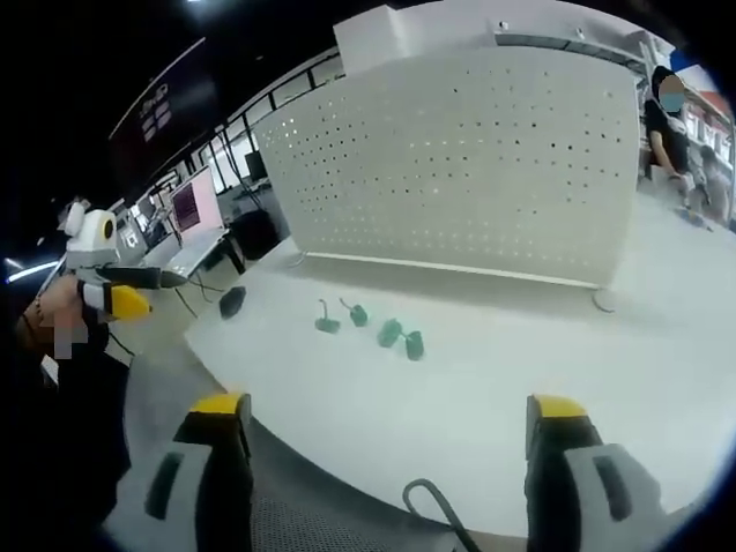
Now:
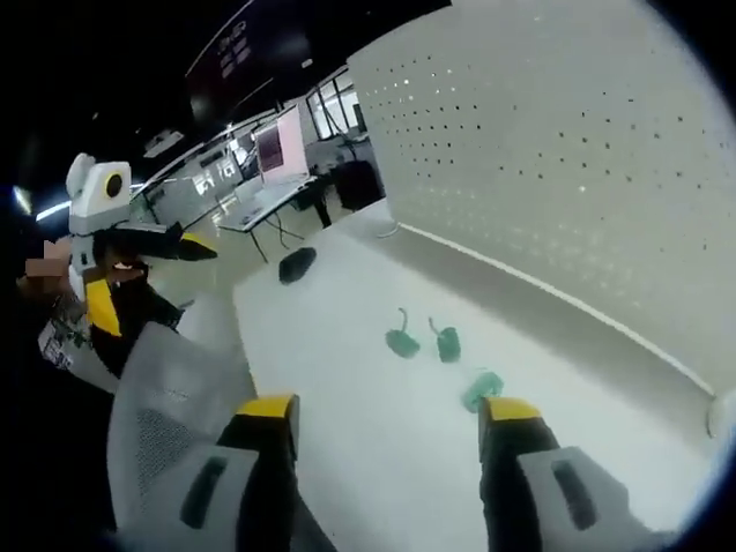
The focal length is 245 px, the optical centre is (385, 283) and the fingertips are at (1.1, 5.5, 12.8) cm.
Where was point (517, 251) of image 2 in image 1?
[411, 247]
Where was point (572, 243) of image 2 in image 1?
[457, 229]
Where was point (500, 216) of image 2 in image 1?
[392, 224]
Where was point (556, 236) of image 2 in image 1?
[442, 227]
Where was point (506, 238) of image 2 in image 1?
[399, 240]
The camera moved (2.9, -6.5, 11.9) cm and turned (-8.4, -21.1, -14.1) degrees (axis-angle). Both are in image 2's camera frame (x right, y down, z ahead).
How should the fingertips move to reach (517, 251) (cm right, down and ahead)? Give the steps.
Same point in image 1: (411, 247)
Lens distortion: too large to triangulate
Estimated depth ~ 29.7 cm
Right of the camera ~ 17.8 cm
Down from the camera ~ -4.3 cm
Offset = (right, down, depth) - fingertips = (17.8, -4.3, 29.7) - (1.1, 5.5, 12.8) = (16.7, -9.8, 16.9) cm
Is that point where the fingertips would close? no
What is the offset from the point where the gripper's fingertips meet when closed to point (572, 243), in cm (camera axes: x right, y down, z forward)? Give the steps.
Same point in image 1: (457, 229)
Lens distortion: too large to triangulate
Estimated depth ~ 21.5 cm
Right of the camera ~ 21.1 cm
Down from the camera ~ -4.5 cm
Offset = (right, down, depth) - fingertips = (21.1, -4.5, 21.5) - (1.1, 5.5, 12.8) = (20.0, -10.0, 8.7) cm
Is that point where the fingertips would close? no
